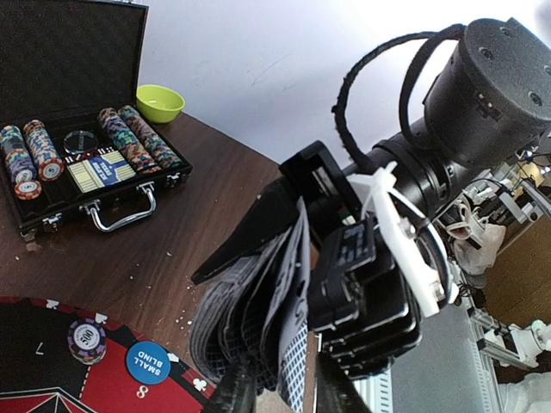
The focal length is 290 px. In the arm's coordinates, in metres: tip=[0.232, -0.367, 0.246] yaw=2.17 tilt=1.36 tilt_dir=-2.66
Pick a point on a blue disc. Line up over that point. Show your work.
Blue disc: at (148, 363)
Going straight down, the gripper lands at: (286, 362)
Offset right in the picture ≈ -0.044 m
Offset up in the picture ≈ 0.059 m
Picture right, in the arm's axes = (cos(yaw), sin(yaw)) = (cos(2.17), sin(2.17)) = (-0.564, 0.826)
Picture up, in the arm's axes = (-sin(yaw), cos(yaw)) = (-0.826, -0.564)
Move = offset right × picture right + offset up × picture up = -0.044 × (-0.564, 0.826) + 0.059 × (-0.826, -0.564) = (-0.024, -0.070) m
Goal = tip + move = (0.232, -0.367) + (-0.024, -0.070) = (0.208, -0.437) m
Length of the move = √((-0.024)² + (-0.070)²) = 0.074 m
Already lined up (within 0.02 m)? 0.074 ≥ 0.02, so no
